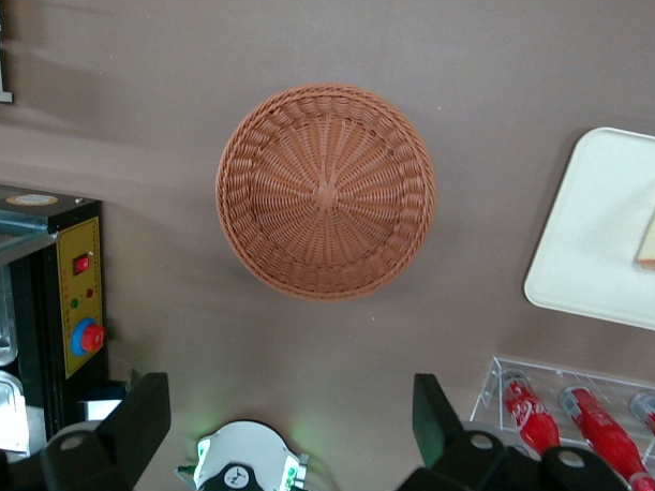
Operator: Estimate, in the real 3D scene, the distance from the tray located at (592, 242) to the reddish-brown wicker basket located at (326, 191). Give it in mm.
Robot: 394
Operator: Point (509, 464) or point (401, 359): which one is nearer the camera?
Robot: point (509, 464)
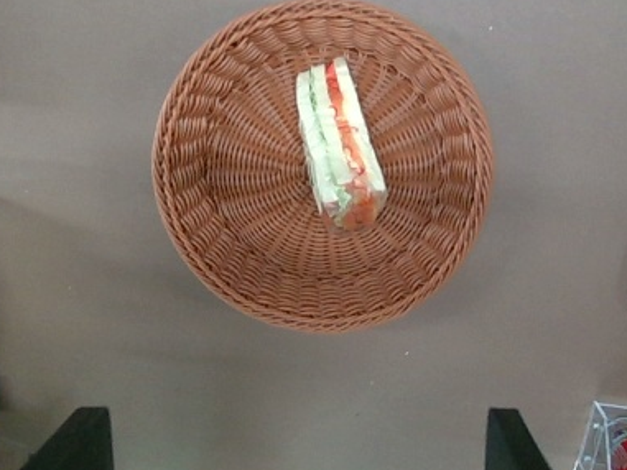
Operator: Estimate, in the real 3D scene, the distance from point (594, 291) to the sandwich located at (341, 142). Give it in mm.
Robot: 314
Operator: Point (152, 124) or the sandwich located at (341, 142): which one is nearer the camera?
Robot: sandwich located at (341, 142)
